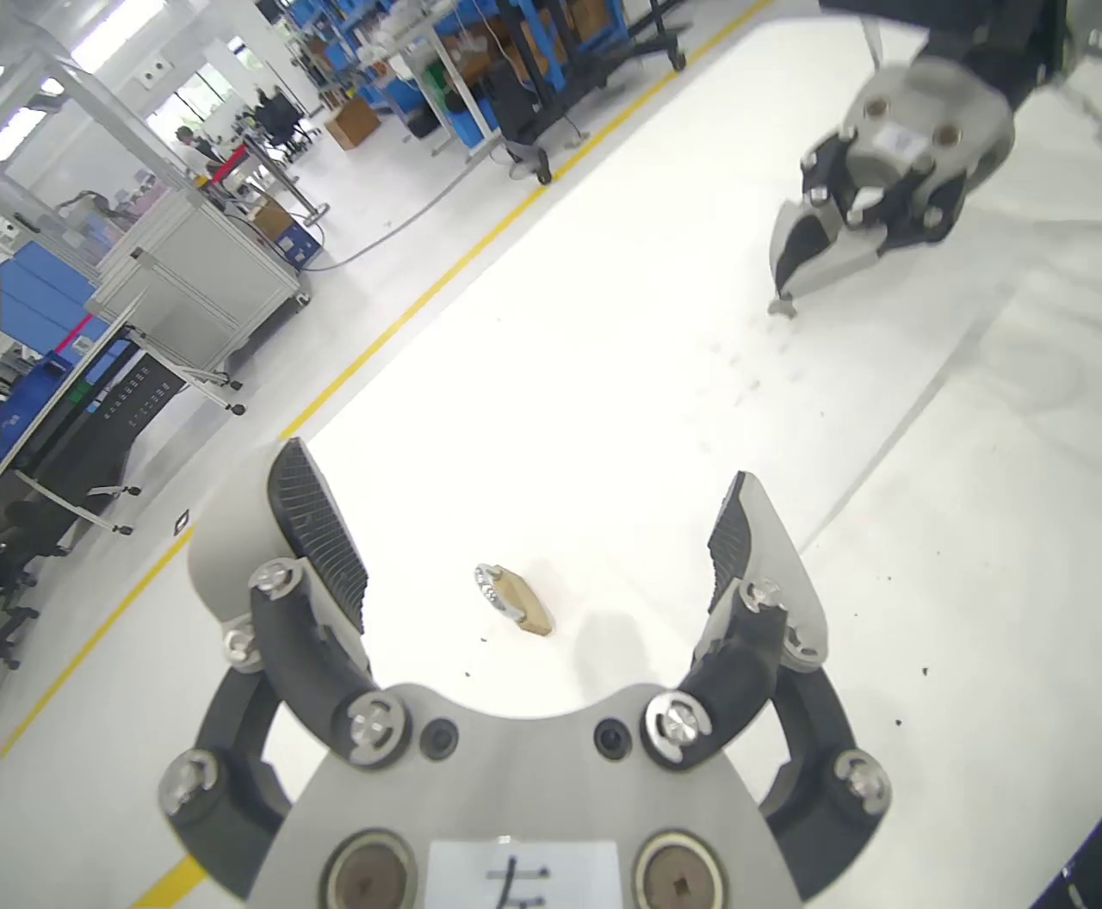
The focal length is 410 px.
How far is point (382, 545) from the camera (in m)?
0.35
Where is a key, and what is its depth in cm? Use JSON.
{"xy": [783, 306], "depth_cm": 28.6}
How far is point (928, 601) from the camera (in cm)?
18.6
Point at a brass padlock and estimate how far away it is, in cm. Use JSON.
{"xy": [514, 599], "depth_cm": 23.9}
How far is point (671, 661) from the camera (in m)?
0.22
